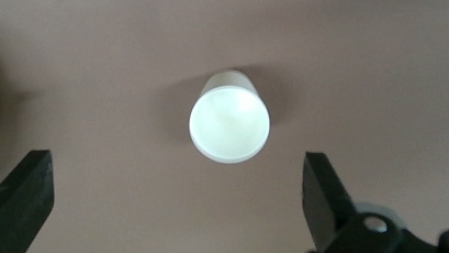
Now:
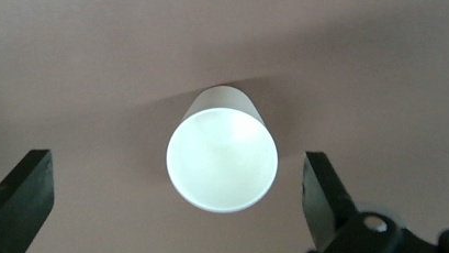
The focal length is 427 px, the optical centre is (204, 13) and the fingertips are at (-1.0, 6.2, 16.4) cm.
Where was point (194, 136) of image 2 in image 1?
[208, 109]
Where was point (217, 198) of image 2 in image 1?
[225, 151]
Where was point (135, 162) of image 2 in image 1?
[164, 131]
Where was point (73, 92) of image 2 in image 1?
[114, 76]
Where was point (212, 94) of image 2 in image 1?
[221, 77]
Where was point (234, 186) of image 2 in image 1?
[237, 144]
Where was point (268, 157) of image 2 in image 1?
[263, 123]
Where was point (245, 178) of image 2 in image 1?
[245, 138]
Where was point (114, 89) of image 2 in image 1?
[146, 73]
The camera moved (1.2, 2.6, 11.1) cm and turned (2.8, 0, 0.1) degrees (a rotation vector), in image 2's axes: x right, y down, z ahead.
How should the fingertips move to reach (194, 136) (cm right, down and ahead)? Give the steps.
In image 1: (208, 109)
Lens distortion: small
Corrected for the turn = (208, 109) rotated by (-2.8, 0, -0.1) degrees = (208, 131)
Shift in x = 208 - 194 = 14 px
Pixels from centre = 208 - 204 = 4 px
Depth = (focal length × move right - pixels from centre × move ahead) / shift = (427 × 1.2 - 4 × 11.1) / 14 = (512.4 - 44.4) / 14 = 468 / 14 = 33.4 cm
Right of the camera = (x - centre x) × depth / focal length = (194 - 204) × 33.4 / 427 = -0.8 cm
Down from the camera = (y - centre y) × depth / focal length = (136 - 13) × 33.4 / 427 = 9.6 cm
Offset = (right, down, depth) - fingertips = (-0.8, 9.6, 33.4) - (-1.0, 6.2, 16.4) = (0.2, 3.4, 17.0) cm
Between the fingers? no
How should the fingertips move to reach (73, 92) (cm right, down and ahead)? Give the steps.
In image 1: (114, 76)
Lens distortion: small
Corrected for the turn = (114, 76) rotated by (-2.8, 0, -0.1) degrees = (113, 98)
Shift in x = 113 - 73 = 40 px
Pixels from centre = 113 - 204 = -91 px
Depth = (focal length × move right - pixels from centre × move ahead) / shift = (427 × 1.2 - (-91) × 11.1) / 40 = (512.4 - (-1010.1)) / 40 = 1522.5 / 40 = 38.1 cm
Right of the camera ≈ -11.8 cm
Down from the camera ≈ 7.1 cm
Offset = (right, down, depth) - fingertips = (-11.8, 7.1, 38.1) - (-1.0, 6.2, 16.4) = (-10.8, 0.9, 21.7) cm
Between the fingers? no
